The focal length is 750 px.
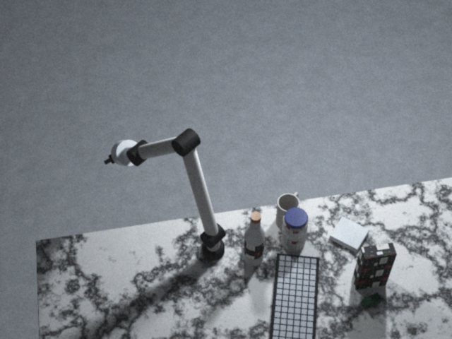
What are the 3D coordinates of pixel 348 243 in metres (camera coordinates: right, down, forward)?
(0.377, 0.227, 2.300)

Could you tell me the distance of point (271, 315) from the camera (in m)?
2.165

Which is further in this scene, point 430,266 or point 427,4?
point 427,4

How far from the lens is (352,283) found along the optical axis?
224.1cm

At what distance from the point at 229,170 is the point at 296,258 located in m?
1.235

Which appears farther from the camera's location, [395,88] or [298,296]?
[395,88]

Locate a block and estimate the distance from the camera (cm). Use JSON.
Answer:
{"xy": [371, 301], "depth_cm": 217.3}

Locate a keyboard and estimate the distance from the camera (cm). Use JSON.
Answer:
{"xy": [294, 297], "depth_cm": 219.7}

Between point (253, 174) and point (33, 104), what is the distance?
45.97 inches

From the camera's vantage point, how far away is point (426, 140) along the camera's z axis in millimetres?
3567

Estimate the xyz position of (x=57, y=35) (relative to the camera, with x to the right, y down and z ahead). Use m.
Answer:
(-0.902, -0.716, 4.005)

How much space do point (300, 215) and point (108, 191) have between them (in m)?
1.396

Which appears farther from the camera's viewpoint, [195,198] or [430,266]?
[430,266]

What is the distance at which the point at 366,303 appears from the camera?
7.118ft

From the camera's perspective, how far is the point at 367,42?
3.974 meters

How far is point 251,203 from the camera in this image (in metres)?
3.353

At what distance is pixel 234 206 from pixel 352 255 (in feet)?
3.624

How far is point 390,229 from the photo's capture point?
2.354 meters

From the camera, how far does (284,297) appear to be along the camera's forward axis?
2194 millimetres
